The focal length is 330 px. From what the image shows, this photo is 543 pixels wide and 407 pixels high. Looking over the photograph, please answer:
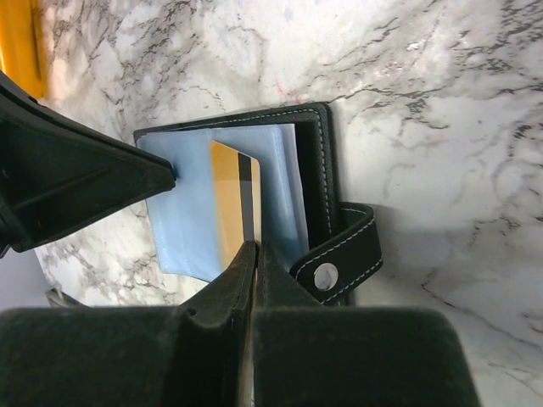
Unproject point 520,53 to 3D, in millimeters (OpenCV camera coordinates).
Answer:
(65, -40, 87)

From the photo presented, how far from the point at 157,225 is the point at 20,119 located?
10.1 centimetres

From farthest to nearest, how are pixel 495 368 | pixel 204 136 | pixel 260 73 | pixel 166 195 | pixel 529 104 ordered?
1. pixel 166 195
2. pixel 204 136
3. pixel 260 73
4. pixel 495 368
5. pixel 529 104

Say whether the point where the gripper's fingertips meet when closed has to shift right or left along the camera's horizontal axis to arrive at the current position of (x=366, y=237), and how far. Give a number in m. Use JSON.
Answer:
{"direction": "right", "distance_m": 0.039}

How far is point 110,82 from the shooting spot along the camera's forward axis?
9.34 inches

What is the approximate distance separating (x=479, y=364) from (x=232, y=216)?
0.116 metres

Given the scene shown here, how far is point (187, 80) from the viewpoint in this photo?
0.180m

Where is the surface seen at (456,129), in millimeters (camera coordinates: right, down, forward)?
(57, -24, 102)

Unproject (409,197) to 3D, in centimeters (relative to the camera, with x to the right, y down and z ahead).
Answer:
(4.9, -0.3, 11.9)

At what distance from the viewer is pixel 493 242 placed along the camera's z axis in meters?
0.105

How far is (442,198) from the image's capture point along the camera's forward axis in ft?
0.366

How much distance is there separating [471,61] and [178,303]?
25.9 centimetres

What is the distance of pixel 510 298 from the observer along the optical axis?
0.107m

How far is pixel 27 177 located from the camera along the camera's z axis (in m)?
0.165

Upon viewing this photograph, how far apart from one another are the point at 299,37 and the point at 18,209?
0.155 meters

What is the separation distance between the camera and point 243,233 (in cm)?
15.5

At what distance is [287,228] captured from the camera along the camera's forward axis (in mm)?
134

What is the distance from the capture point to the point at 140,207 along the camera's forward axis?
269 millimetres

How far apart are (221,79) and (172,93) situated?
44 millimetres

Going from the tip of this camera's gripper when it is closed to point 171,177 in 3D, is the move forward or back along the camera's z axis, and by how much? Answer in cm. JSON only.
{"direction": "forward", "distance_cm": 5.0}

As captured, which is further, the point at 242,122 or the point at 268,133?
the point at 242,122

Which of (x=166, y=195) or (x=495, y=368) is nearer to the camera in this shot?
(x=495, y=368)

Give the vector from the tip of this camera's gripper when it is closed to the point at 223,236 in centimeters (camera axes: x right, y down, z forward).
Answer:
(-2.1, -0.3, 2.8)

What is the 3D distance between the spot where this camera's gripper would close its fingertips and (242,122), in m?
0.059

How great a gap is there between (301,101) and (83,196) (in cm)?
12.9

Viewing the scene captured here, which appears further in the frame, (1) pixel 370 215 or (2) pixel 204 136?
(2) pixel 204 136

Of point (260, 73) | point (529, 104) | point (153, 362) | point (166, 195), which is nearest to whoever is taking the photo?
point (153, 362)
